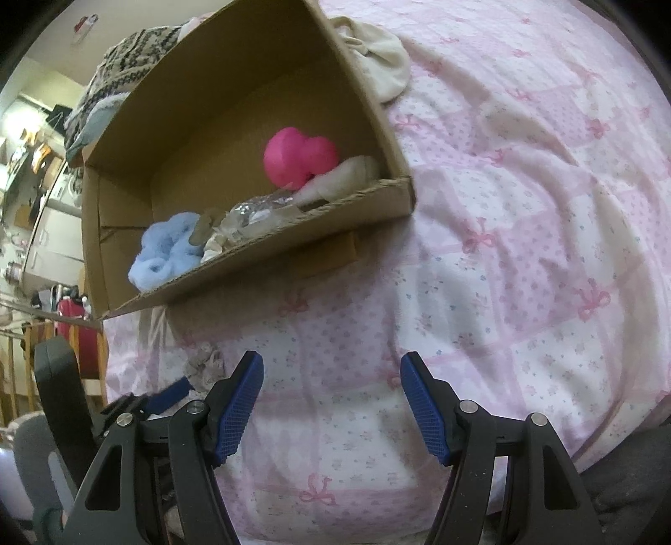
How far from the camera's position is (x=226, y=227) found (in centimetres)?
18.3

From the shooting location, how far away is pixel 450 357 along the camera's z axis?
0.414ft

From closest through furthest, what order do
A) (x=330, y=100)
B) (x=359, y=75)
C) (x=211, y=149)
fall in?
(x=359, y=75) < (x=330, y=100) < (x=211, y=149)

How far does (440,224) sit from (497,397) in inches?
4.23

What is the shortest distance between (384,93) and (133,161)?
11.40 inches

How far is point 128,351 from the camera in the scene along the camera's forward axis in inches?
10.78

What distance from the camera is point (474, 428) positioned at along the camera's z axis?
6.2cm

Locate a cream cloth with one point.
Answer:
(384, 67)

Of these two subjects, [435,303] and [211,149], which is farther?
[211,149]

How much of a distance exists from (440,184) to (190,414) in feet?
0.604

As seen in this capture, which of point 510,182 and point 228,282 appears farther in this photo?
point 228,282

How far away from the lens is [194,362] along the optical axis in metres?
0.211

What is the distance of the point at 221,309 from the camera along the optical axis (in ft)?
0.687

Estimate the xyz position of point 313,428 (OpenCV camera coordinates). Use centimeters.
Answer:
(-1.3, 8.9, 15.0)

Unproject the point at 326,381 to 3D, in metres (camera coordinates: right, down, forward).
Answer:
(-0.004, 0.057, 0.156)

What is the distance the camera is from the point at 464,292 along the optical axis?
130mm

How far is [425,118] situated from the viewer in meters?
0.179

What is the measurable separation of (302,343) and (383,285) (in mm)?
66
